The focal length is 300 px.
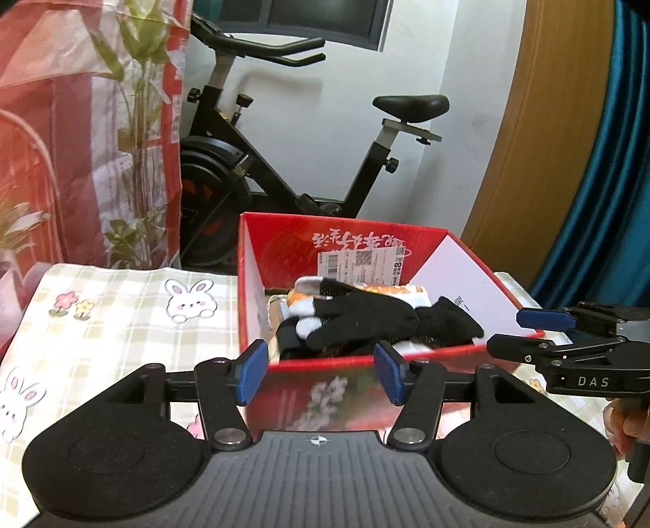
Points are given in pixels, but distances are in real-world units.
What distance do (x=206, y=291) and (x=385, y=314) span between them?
0.27m

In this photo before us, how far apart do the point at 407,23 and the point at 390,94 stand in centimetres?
34.2

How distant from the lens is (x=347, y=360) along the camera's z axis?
0.20m

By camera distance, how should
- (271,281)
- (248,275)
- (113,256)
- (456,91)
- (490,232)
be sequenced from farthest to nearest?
(456,91) → (490,232) → (113,256) → (271,281) → (248,275)

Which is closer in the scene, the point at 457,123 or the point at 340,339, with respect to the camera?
the point at 340,339

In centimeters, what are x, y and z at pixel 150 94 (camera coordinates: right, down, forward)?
(-41.5, -44.3, 56.4)

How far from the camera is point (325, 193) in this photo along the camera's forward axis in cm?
130.0

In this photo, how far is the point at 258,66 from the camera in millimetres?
999

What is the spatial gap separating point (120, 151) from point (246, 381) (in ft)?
2.24

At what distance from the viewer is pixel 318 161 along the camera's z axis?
1.22 metres

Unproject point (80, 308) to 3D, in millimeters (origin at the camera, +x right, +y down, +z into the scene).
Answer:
(-340, 49, 332)

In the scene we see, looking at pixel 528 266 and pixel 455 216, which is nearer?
pixel 528 266

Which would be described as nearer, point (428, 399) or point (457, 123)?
point (428, 399)

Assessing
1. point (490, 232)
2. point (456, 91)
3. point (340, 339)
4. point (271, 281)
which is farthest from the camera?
point (456, 91)

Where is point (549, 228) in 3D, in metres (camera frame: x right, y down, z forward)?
(0.677, -0.134, 0.696)

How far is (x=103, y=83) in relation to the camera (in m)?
0.39

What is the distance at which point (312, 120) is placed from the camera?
3.701 feet

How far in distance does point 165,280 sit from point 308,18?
4.157ft

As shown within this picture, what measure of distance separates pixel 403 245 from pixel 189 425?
36.4 cm

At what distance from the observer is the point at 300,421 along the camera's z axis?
0.779ft

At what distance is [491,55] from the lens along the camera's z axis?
2.189ft

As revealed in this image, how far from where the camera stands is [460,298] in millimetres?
383

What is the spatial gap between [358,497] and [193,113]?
43.95 inches
